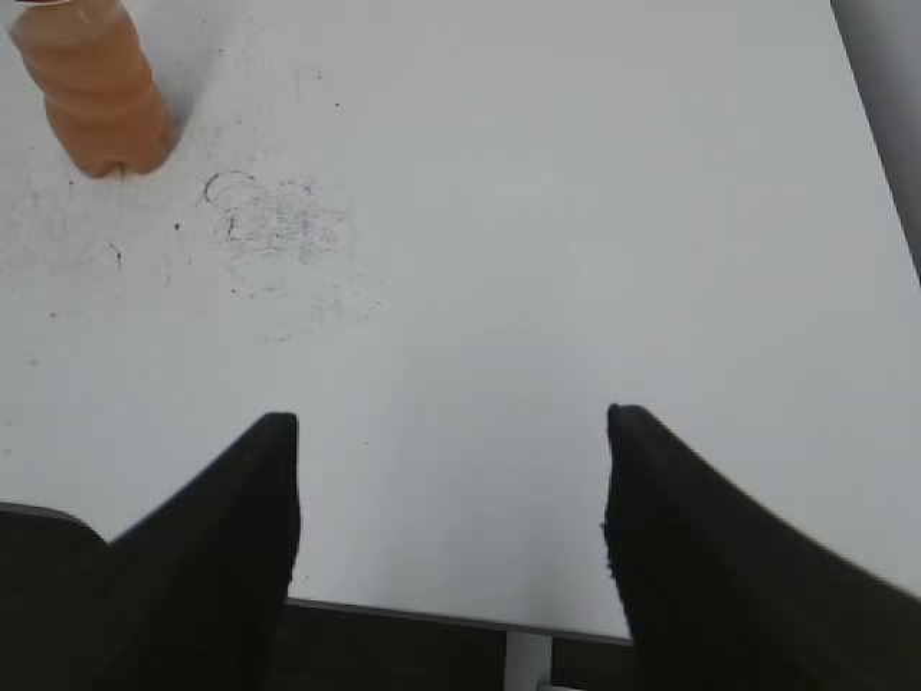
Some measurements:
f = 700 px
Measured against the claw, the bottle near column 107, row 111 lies left.
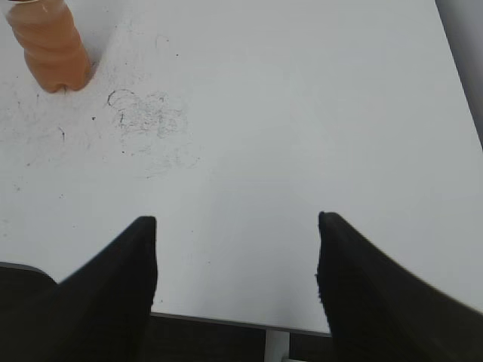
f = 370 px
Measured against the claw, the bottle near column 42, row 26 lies left.
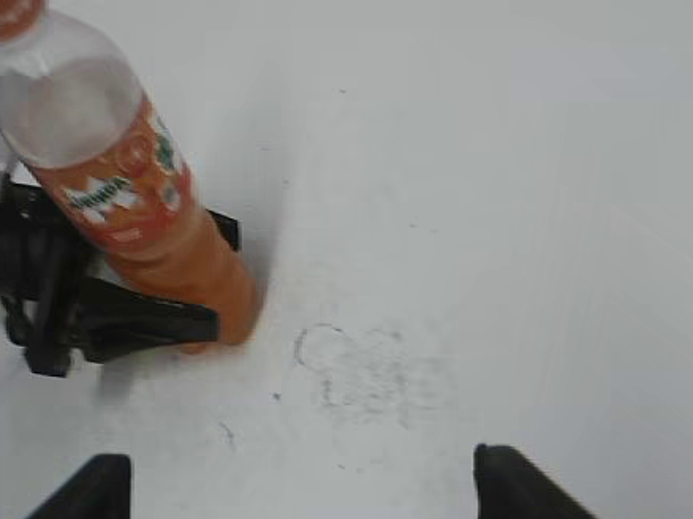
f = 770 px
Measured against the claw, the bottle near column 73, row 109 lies left.
